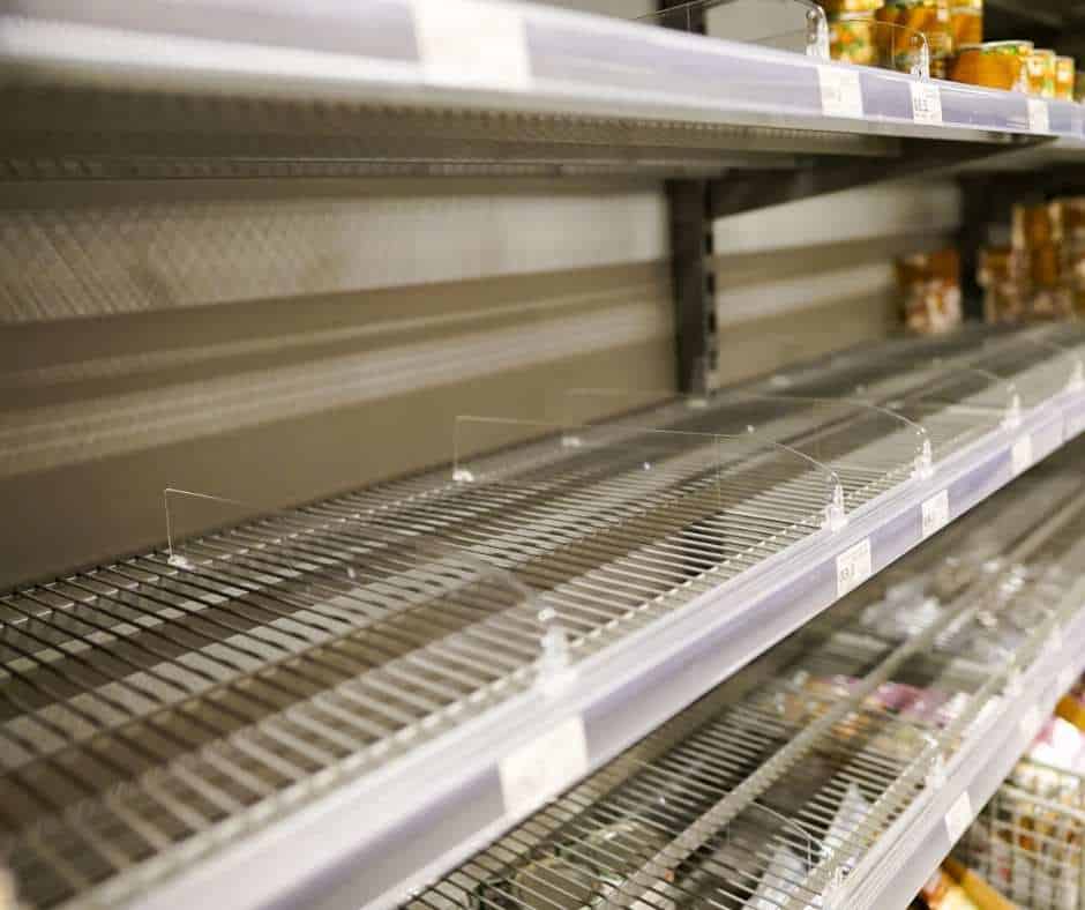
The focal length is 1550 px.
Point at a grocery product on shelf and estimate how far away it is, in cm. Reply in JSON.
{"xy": [930, 290], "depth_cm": 226.7}
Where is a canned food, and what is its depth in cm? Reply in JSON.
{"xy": [993, 65], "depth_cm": 154.9}
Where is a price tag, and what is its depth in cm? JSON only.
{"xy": [544, 767], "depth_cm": 100.2}
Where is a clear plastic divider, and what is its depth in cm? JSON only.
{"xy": [353, 586], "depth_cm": 114.5}
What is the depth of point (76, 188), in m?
1.238
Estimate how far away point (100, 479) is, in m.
1.269
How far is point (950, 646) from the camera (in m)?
1.792
